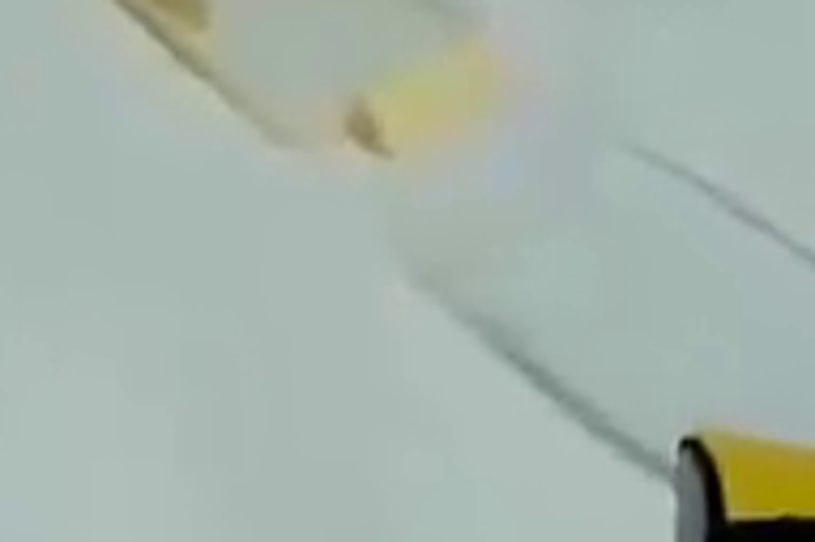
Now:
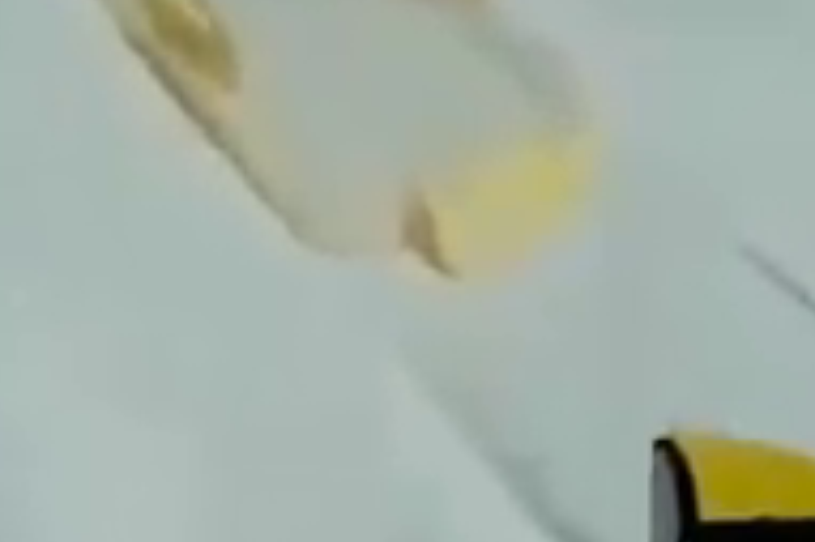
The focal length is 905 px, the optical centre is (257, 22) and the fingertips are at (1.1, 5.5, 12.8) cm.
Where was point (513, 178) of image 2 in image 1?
[439, 91]
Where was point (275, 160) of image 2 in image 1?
[242, 77]
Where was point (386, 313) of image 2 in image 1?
[345, 198]
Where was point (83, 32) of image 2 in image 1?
out of view
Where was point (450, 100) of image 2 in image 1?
[383, 34]
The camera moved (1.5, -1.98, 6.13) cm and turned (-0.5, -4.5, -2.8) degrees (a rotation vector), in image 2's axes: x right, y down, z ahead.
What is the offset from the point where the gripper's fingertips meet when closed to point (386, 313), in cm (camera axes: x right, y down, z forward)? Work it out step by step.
In image 1: (345, 198)
Lens distortion: too large to triangulate
Depth ≈ 21.2 cm
Right of the camera ≈ 3.1 cm
Down from the camera ≈ 7.1 cm
From the fingertips = (right, down, depth) − fingertips = (3.1, 7.1, 21.2) − (1.1, 5.5, 12.8) = (2.0, 1.6, 8.4) cm
Between the fingers? no
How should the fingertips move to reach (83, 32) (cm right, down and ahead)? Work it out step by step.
In image 1: out of view, so can't triangulate
Depth ≈ 29.8 cm
Right of the camera = (x − centre x) × depth ÷ focal length = (83 − 257) × 29.8 ÷ 905 = -5.7 cm
Down from the camera = (y − centre y) × depth ÷ focal length = (32 − 22) × 29.8 ÷ 905 = 0.3 cm
From the fingertips = (right, down, depth) − fingertips = (-5.7, 0.3, 29.8) − (1.1, 5.5, 12.8) = (-6.8, -5.2, 17.0) cm
Between the fingers? no
